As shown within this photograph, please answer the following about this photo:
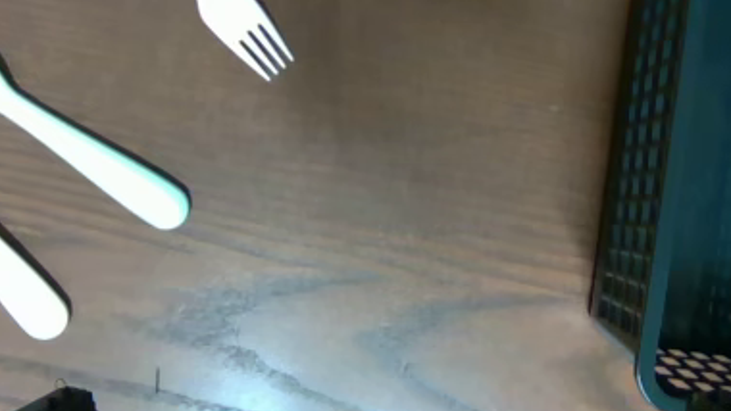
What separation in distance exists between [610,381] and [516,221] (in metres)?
0.100

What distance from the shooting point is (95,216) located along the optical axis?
314mm

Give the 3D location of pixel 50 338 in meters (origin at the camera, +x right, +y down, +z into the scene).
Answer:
(-0.156, 0.066, 0.313)

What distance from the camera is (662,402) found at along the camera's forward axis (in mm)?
240

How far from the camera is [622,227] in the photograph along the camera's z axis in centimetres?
29.7

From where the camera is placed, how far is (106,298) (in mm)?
315

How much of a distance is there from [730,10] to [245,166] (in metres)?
0.269

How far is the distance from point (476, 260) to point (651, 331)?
0.326 ft

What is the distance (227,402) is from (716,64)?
31.1cm

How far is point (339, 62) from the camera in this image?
0.318m

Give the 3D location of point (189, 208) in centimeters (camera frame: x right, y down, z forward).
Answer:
(-8.8, 0.1, 31.4)

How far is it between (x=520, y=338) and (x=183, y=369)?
173 mm

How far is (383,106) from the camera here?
1.050 feet

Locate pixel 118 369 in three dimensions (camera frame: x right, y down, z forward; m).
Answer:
(-0.124, 0.082, 0.316)

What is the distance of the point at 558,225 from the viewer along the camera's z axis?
32.5cm

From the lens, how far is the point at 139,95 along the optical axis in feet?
1.029

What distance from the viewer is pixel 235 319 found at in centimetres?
31.8

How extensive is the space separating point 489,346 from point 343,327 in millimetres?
77
